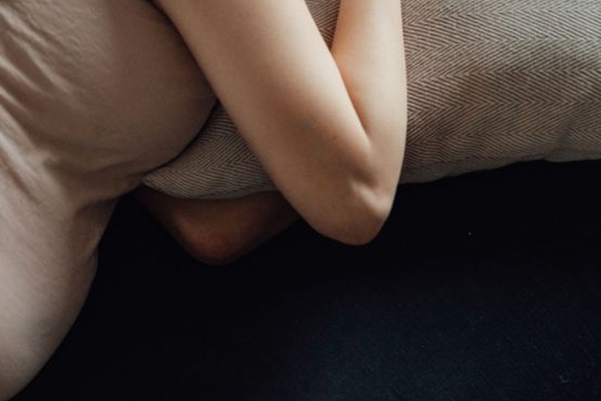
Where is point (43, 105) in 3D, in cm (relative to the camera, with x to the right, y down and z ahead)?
(-22, -8, 89)

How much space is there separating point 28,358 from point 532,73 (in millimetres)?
506

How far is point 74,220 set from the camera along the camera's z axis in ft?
3.14

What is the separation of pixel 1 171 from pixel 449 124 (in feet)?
1.27

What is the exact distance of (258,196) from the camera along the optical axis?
3.31ft

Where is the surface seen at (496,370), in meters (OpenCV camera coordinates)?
(0.19, 0.16, 1.02)

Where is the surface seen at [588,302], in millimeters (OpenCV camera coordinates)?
(280, 98, 1041)

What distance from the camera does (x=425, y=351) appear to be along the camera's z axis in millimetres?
1015

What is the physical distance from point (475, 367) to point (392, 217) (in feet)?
0.55

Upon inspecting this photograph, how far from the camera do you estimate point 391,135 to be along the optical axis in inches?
34.7

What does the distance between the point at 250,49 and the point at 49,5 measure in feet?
0.58

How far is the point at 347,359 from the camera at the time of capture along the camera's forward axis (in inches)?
39.8

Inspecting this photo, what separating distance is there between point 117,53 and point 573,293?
1.63 feet

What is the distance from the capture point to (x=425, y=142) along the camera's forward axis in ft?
3.11

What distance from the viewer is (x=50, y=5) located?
87cm

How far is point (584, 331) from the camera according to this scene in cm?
104

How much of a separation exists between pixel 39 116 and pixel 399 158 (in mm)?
308

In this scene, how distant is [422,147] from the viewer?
95 centimetres
